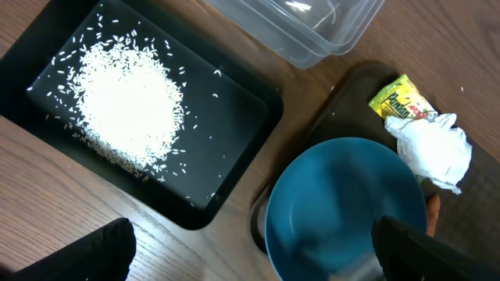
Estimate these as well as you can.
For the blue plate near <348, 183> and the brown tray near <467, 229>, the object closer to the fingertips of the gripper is the blue plate.
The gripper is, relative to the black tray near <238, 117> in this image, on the right.
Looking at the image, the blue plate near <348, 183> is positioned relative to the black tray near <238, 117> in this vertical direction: down.
